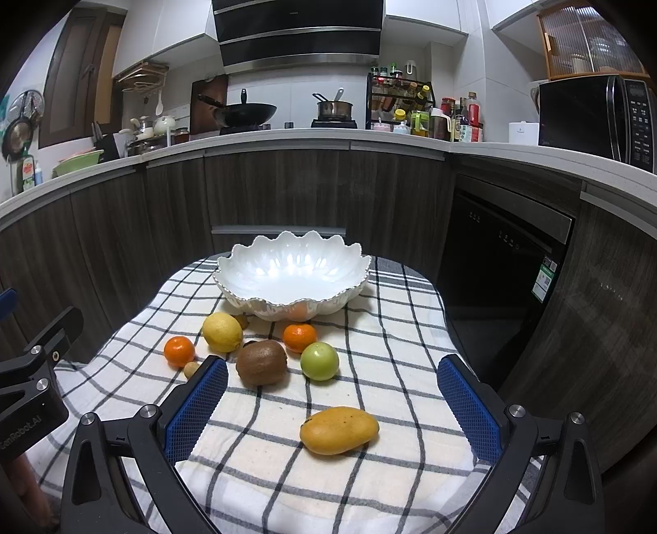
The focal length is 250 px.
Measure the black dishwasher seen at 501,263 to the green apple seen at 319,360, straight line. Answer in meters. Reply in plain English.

0.527 metres

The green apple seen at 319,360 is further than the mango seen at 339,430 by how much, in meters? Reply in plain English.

Just about 0.082 metres.

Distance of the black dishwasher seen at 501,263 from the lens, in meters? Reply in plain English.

Depth: 0.533 metres.

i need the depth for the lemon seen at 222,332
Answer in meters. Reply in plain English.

The depth is 0.310 metres.

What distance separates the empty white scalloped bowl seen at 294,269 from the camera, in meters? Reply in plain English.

Its depth is about 0.549 metres.

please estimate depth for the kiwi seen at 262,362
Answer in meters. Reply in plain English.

That's 0.268 metres.

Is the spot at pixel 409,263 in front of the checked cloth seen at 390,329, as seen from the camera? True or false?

False

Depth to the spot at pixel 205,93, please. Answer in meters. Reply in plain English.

Close to 1.175 metres.

